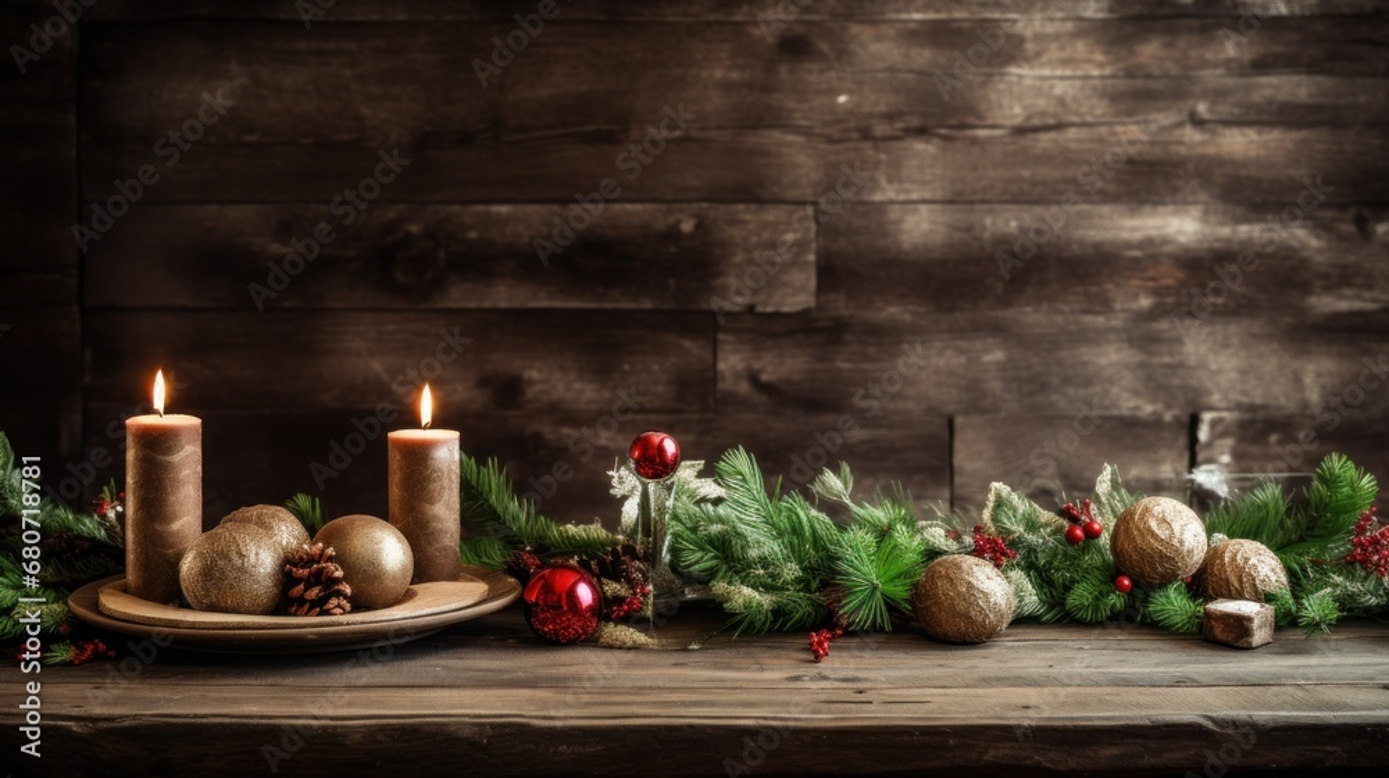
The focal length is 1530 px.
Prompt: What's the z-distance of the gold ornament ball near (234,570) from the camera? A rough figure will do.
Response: Along the camera's viewing axis, the gold ornament ball near (234,570) is 1.2 m out.

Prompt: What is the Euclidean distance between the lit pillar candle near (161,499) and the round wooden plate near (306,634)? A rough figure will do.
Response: Measured in 3D, the distance from the lit pillar candle near (161,499) to the round wooden plate near (306,634) is 0.2 m.

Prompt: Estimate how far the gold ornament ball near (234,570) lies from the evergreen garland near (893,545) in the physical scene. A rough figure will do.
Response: From the evergreen garland near (893,545) to the gold ornament ball near (234,570) it is 0.5 m.

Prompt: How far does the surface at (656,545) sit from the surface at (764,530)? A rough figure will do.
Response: The direct distance between the surface at (764,530) and the surface at (656,545) works out to 0.1 m.

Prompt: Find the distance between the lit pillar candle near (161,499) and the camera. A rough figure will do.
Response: From the look of it, the lit pillar candle near (161,499) is 1.2 m from the camera.

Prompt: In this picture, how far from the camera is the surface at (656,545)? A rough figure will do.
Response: The z-distance from the camera to the surface at (656,545) is 1.3 m.

